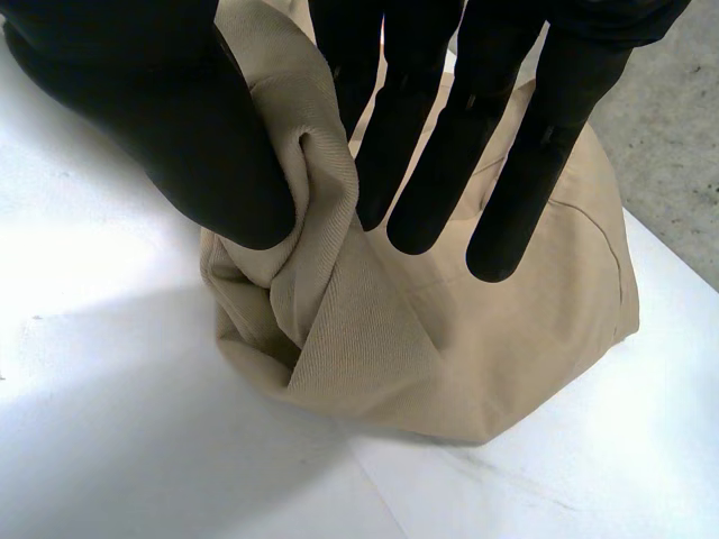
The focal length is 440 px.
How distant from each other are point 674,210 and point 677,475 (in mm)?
399

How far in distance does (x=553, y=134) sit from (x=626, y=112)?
1.663 feet

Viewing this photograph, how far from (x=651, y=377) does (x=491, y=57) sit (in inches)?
9.71

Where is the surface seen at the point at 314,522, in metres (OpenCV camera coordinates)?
(-0.012, 0.076, 0.130)

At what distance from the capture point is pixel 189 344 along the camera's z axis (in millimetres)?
146

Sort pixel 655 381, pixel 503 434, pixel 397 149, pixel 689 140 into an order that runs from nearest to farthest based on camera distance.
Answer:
pixel 397 149 → pixel 503 434 → pixel 655 381 → pixel 689 140

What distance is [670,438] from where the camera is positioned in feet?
0.789

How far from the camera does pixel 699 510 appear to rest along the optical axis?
21.4 cm

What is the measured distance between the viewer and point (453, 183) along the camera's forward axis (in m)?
0.145

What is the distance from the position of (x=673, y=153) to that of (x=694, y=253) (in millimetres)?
119

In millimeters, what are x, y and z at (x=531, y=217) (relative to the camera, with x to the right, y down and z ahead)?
(54, -15, 135)

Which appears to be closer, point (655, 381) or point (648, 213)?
point (655, 381)

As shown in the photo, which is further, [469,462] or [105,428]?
[469,462]

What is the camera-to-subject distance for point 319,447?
0.142m

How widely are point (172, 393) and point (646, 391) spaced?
26.6cm

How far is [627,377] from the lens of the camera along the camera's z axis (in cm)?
26.2

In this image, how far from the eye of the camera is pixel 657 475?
21.6 centimetres

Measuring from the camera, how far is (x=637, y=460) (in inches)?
8.49

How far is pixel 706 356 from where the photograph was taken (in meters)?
0.342

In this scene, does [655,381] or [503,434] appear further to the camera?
[655,381]

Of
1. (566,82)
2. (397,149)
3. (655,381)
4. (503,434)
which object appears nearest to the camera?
(566,82)

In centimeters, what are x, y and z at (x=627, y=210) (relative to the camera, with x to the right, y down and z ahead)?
(34.0, -6.9, 54.9)
